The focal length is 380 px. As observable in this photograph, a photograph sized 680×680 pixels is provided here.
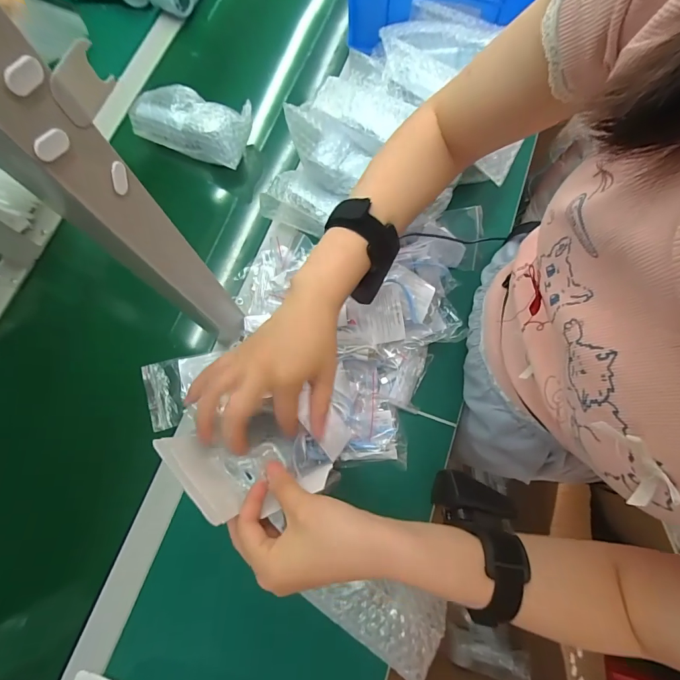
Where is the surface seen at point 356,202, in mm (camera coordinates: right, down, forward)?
(14, -117, 320)

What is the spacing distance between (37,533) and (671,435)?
76.5 centimetres

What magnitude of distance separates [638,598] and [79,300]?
0.798 metres

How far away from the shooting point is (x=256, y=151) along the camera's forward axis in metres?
0.648

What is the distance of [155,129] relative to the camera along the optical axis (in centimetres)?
56.6

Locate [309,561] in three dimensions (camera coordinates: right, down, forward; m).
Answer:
(-0.019, 0.140, 0.238)

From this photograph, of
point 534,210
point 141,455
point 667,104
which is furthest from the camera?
point 534,210

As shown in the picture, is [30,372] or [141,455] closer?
[30,372]

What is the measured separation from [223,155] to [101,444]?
526 millimetres

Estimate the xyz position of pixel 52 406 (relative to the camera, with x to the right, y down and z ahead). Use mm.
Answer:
(-479, 111, 629)

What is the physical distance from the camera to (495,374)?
0.399 m

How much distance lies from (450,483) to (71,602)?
1.981 feet

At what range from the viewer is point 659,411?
171mm

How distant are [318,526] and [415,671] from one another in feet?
0.772

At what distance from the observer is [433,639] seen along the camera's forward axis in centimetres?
36.8

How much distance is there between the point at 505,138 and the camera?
0.943 ft

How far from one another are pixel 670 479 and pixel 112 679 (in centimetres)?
57.5

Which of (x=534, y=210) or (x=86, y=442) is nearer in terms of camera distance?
(x=86, y=442)

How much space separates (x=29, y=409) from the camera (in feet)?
1.994

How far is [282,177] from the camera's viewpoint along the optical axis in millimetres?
521

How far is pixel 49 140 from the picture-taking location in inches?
6.80

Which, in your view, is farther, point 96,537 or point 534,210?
point 534,210

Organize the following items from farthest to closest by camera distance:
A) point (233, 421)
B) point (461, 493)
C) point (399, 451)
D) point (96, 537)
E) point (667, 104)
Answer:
1. point (96, 537)
2. point (399, 451)
3. point (461, 493)
4. point (233, 421)
5. point (667, 104)
